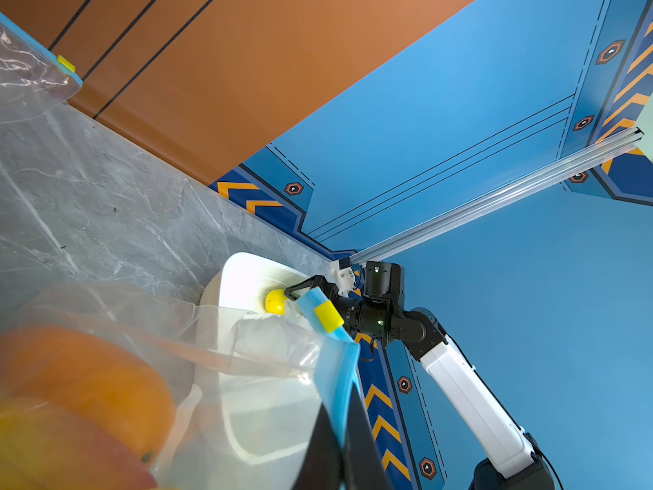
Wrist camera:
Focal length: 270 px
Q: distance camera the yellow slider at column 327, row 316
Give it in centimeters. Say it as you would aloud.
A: forty-nine centimetres
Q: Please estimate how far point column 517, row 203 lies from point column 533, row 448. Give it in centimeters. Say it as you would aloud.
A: sixty-six centimetres
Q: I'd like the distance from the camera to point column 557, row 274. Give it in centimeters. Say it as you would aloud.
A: seventy-one centimetres
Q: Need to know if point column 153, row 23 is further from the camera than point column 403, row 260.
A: nope
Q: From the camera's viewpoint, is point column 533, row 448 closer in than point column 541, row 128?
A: yep
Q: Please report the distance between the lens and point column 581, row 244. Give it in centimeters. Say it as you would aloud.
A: seventy centimetres
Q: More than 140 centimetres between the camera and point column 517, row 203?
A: nope
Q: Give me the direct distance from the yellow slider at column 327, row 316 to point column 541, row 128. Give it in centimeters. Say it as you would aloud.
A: sixty-seven centimetres
